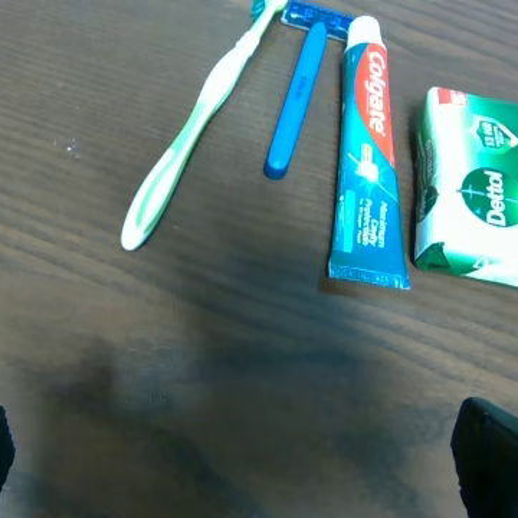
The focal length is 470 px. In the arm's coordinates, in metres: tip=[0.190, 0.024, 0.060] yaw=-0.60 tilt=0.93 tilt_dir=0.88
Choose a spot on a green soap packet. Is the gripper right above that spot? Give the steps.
Green soap packet: at (491, 222)
Spot straight below the gripper: (192, 452)
Gap right in the picture ≈ 0.113 m
Gap up in the picture ≈ 0.083 m
Picture right, in the arm's axes = (cos(yaw), sin(yaw)) = (cos(-0.60), sin(-0.60)) = (0.825, -0.565)
Picture up, in the arm's axes = (-sin(yaw), cos(yaw)) = (0.565, 0.825)
Move = gap right · picture right + gap up · picture up = 0.113 · (0.825, -0.565) + 0.083 · (0.565, 0.825) = (0.140, 0.005) m
Goal = tip + move = (0.190, 0.024) + (0.140, 0.005) = (0.330, 0.029) m
Distance to move = √(0.140² + 0.005²) = 0.140 m
Lined up (within 0.02 m)? 0.140 ≥ 0.02, so no
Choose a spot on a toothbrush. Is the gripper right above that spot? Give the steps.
Toothbrush: at (154, 193)
Spot straight below the gripper: (192, 452)
Gap right in the picture ≈ -0.019 m
Gap up in the picture ≈ 0.097 m
Picture right, in the arm's axes = (cos(yaw), sin(yaw)) = (cos(-0.60), sin(-0.60)) = (0.825, -0.565)
Picture up, in the arm's axes = (-sin(yaw), cos(yaw)) = (0.565, 0.825)
Move = gap right · picture right + gap up · picture up = -0.019 · (0.825, -0.565) + 0.097 · (0.565, 0.825) = (0.039, 0.091) m
Goal = tip + move = (0.190, 0.024) + (0.039, 0.091) = (0.229, 0.115) m
Distance to move = √(0.039² + 0.091²) = 0.099 m
Lined up (within 0.02 m)? 0.099 ≥ 0.02, so no
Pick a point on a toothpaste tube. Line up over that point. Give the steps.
Toothpaste tube: at (366, 258)
Spot straight below the gripper: (192, 452)
Gap right in the picture ≈ 0.066 m
Gap up in the picture ≈ 0.073 m
Picture right, in the arm's axes = (cos(yaw), sin(yaw)) = (cos(-0.60), sin(-0.60)) = (0.825, -0.565)
Picture up, in the arm's axes = (-sin(yaw), cos(yaw)) = (0.565, 0.825)
Move = gap right · picture right + gap up · picture up = 0.066 · (0.825, -0.565) + 0.073 · (0.565, 0.825) = (0.096, 0.023) m
Goal = tip + move = (0.190, 0.024) + (0.096, 0.023) = (0.286, 0.047) m
Distance to move = √(0.096² + 0.023²) = 0.099 m
Lined up already (within 0.02 m)? 0.099 ≥ 0.02, so no
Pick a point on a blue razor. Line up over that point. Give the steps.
Blue razor: at (327, 23)
Spot straight below the gripper: (192, 452)
Gap right in the picture ≈ 0.064 m
Gap up in the picture ≈ 0.213 m
Picture right, in the arm's axes = (cos(yaw), sin(yaw)) = (cos(-0.60), sin(-0.60)) = (0.825, -0.565)
Picture up, in the arm's axes = (-sin(yaw), cos(yaw)) = (0.565, 0.825)
Move = gap right · picture right + gap up · picture up = 0.064 · (0.825, -0.565) + 0.213 · (0.565, 0.825) = (0.173, 0.140) m
Goal = tip + move = (0.190, 0.024) + (0.173, 0.140) = (0.363, 0.164) m
Distance to move = √(0.173² + 0.140²) = 0.223 m
Lined up already (within 0.02 m)? 0.223 ≥ 0.02, so no
